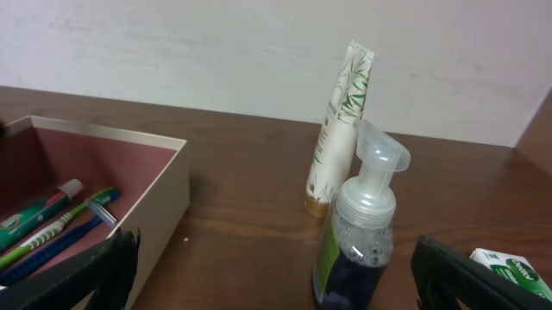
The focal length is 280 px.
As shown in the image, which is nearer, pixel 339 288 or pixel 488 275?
pixel 488 275

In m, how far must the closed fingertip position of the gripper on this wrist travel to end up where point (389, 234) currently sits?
0.130

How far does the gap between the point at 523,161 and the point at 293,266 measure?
574mm

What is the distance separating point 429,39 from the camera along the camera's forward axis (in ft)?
1.690

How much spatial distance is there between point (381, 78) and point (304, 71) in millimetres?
156

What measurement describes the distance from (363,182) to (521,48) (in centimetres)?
55.8

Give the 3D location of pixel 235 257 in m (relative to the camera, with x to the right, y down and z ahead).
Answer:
(-0.039, 0.109, 0.293)

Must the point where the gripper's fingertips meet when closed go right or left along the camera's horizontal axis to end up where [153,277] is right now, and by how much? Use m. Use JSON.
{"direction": "left", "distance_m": 0.113}

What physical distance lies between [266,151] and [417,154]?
0.298 m

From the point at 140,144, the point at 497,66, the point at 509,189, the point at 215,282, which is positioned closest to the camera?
the point at 215,282

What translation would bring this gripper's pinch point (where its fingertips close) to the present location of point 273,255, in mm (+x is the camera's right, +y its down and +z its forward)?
(1, 75, 206)

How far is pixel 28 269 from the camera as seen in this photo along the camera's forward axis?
24.8 cm

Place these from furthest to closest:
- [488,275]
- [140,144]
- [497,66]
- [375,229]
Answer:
[497,66], [140,144], [375,229], [488,275]

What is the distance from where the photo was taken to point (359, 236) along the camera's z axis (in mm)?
192

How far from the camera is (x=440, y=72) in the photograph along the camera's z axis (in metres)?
0.546

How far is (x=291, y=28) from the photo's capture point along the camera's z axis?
1.686 feet

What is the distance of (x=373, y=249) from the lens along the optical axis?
188mm

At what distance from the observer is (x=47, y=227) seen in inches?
11.16

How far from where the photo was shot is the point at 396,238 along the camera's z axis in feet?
1.114

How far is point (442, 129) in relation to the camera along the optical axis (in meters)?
0.609

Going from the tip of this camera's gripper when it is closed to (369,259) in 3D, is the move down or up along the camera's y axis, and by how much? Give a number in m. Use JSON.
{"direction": "down", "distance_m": 0.037}

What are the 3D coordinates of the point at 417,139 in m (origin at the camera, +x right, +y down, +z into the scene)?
(0.308, -0.030, 0.598)

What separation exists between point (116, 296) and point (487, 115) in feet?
2.367

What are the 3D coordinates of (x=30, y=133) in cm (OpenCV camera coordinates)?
(-27.8, -2.4, 31.7)

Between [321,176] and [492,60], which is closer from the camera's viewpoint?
[321,176]

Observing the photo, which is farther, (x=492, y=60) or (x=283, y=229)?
(x=492, y=60)

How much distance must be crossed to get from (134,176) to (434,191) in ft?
1.426
